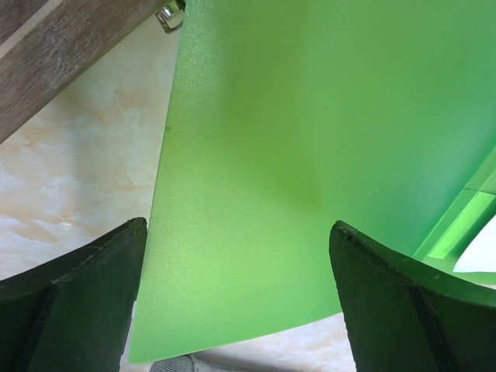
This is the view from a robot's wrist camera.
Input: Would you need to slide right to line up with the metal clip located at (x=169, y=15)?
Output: no
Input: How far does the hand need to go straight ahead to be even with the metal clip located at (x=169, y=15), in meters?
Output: 0.066 m
